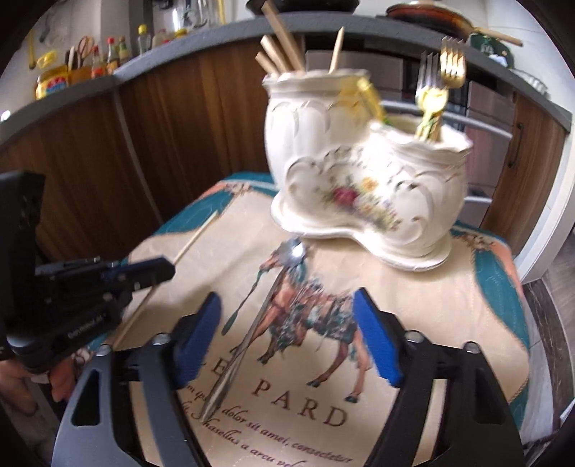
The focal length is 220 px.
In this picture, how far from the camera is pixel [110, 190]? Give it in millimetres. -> 402mm
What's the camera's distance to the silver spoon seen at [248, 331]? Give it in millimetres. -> 150mm
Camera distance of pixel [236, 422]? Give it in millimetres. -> 99mm
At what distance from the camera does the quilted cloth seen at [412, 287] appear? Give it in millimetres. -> 161mm
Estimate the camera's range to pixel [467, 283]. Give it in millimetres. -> 150mm
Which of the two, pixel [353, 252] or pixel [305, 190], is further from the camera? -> pixel [353, 252]
